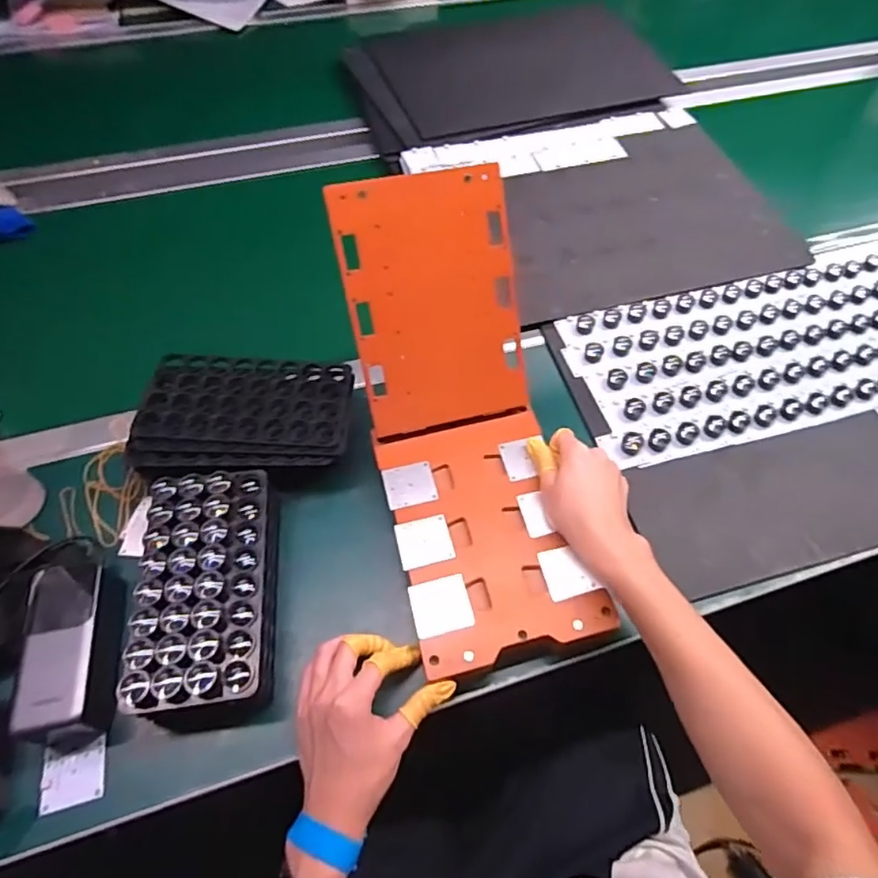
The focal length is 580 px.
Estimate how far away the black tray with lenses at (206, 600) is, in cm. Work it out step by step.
Opposite edges: (203, 474), (193, 730)
Physical span ~ 22.3 cm
Span in the image = sqrt((203 - 193)**2 + (730 - 474)**2) = 256 px
Depth = focal length * physical span / span in the image = 580 * 22.3 / 256 = 50.5 cm
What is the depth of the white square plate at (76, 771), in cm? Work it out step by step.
Opposite edges: (105, 736), (40, 817)
Physical span ~ 8.2 cm
Span in the image = sqrt((105 - 40)**2 + (817 - 736)**2) = 104 px
Depth = focal length * physical span / span in the image = 580 * 8.2 / 104 = 45.7 cm
